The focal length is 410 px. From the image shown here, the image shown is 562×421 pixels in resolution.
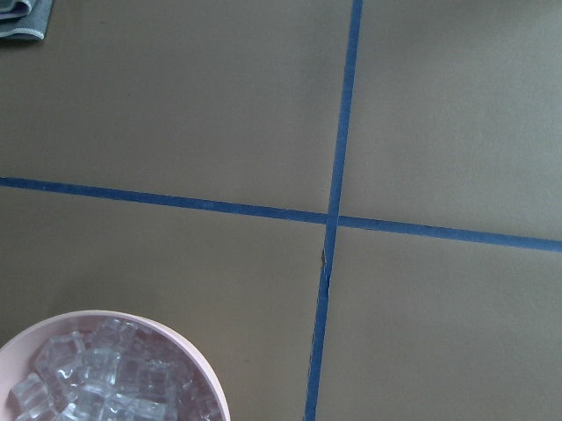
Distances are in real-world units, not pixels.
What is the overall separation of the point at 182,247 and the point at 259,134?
0.134 m

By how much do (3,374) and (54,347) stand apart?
0.123ft

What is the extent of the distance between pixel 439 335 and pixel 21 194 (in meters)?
0.429

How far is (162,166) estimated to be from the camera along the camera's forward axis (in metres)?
0.404

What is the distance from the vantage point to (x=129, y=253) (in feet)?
1.296

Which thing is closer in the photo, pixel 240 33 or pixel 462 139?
pixel 462 139

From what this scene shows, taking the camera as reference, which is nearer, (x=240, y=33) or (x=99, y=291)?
(x=99, y=291)

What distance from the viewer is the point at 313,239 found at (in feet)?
1.269

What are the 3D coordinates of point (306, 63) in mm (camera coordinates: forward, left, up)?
(409, -25, 147)

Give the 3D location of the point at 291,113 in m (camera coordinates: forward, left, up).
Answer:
(0.404, -0.009, 0.095)

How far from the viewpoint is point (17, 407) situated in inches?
12.88

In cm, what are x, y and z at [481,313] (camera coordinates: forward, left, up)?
(37.0, -18.2, -9.5)

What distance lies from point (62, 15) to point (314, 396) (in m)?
0.466

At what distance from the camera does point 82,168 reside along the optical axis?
0.409 m

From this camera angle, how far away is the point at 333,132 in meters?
0.399

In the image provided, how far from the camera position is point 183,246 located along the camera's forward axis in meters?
0.393

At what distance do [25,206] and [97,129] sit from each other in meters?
0.106

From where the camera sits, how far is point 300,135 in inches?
15.76

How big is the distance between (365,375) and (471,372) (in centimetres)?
9.5

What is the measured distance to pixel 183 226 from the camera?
1.298 ft
